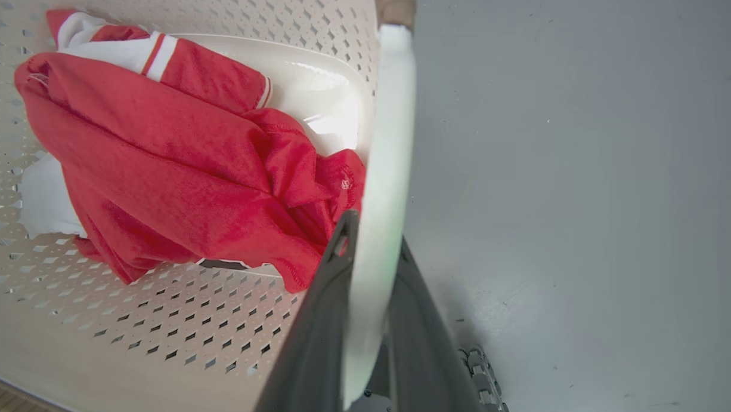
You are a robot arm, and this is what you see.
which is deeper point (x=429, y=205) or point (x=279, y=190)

Point (x=429, y=205).

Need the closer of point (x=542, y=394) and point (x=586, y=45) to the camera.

Point (x=586, y=45).

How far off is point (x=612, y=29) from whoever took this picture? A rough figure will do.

0.37 m.

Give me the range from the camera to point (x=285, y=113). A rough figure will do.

0.24 m.

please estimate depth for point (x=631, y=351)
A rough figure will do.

0.41 m.

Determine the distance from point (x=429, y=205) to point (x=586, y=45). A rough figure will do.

0.30 m.

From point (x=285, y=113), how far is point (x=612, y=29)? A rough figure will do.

0.44 m.

